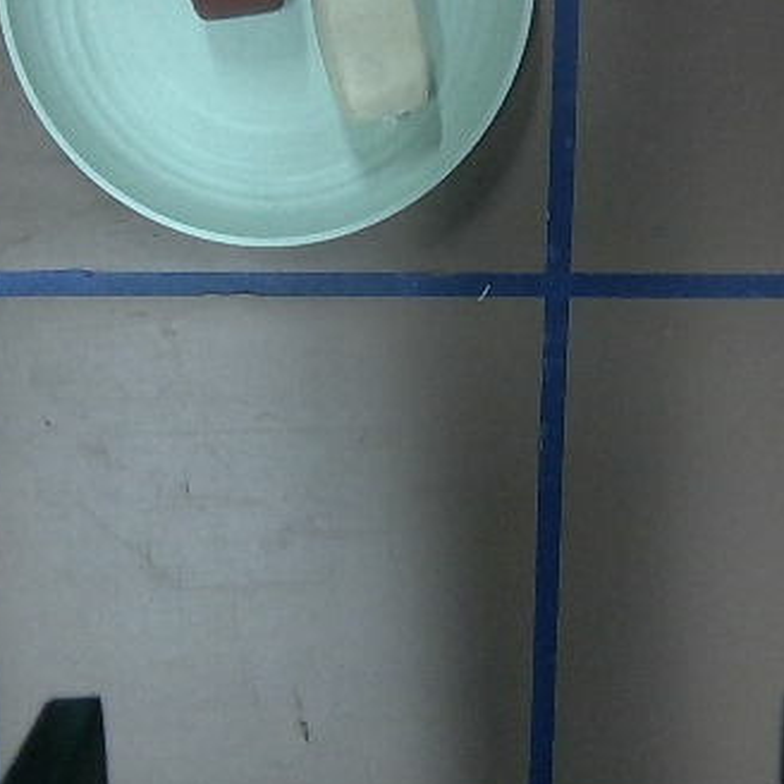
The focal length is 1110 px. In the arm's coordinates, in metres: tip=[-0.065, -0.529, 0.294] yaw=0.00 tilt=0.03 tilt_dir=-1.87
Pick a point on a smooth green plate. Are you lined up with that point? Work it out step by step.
Smooth green plate: pixel (209, 123)
Where the gripper would land: (386, 368)
Error right in the image: about -0.070 m
Error up in the image: about 0.102 m
Image right, in the arm's axes = (cos(yaw), sin(yaw)) = (cos(0.00), sin(0.00)) = (1.000, 0.000)
Image up, in the arm's axes = (-sin(yaw), cos(yaw)) = (0.000, 1.000)
Move = error right * image right + error up * image up = -0.070 * (1.000, 0.000) + 0.102 * (0.000, 1.000) = (-0.070, 0.102) m
New position = tip + move = (-0.065, -0.529) + (-0.070, 0.102) = (-0.135, -0.427) m
Length of the move = sqrt((-0.070)^2 + 0.102^2) = 0.124 m
Lined up (within 0.02 m)? 0.124 >= 0.02, so no
